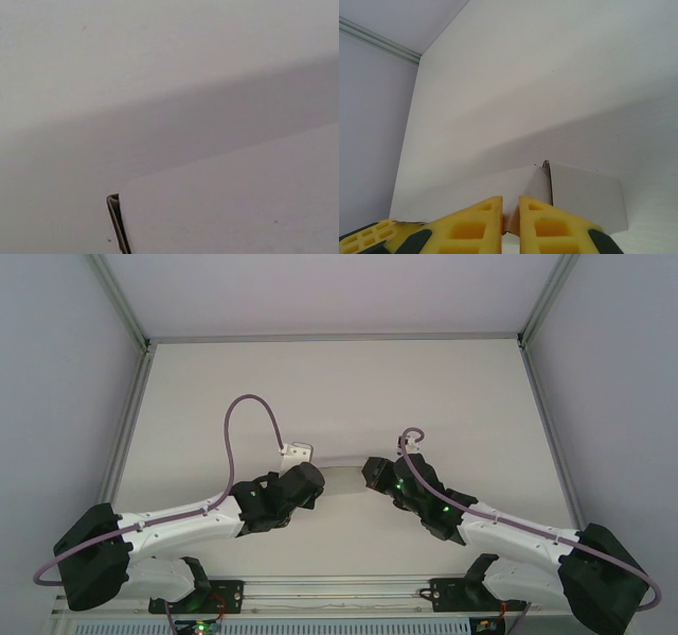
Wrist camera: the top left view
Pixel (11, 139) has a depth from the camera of 19.9 centimeters.
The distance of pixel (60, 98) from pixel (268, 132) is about 9.2 centimeters.
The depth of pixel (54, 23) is 22.1 centimeters.
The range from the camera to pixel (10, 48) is 21.5 centimeters.
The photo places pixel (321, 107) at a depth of 21.5 centimeters.
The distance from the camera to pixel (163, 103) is 21.0 centimeters.
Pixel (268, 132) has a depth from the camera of 20.8 centimeters.
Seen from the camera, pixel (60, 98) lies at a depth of 20.8 centimeters.
